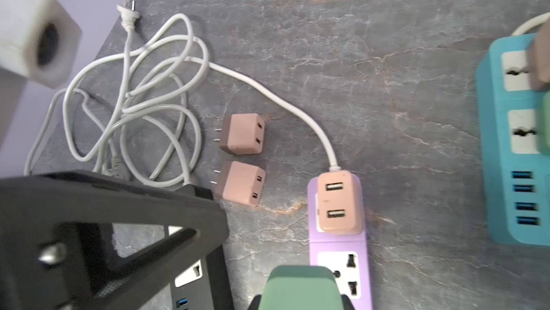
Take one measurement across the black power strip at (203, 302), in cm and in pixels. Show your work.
Physical span: about 5.8 cm
Edge pixels: (172, 308), (231, 297)
Span in the image = sqrt((231 - 172)^2 + (308 - 297)^2) = 60 px
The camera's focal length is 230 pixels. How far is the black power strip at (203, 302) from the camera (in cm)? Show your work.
Depth = focal length * physical span / span in the image = 230 * 5.8 / 60 = 22.2 cm
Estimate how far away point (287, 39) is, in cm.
30.9
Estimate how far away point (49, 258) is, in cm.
8.0
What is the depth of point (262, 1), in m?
0.341
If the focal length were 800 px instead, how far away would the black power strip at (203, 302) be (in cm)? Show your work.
Depth = focal length * physical span / span in the image = 800 * 5.8 / 60 = 77.3 cm
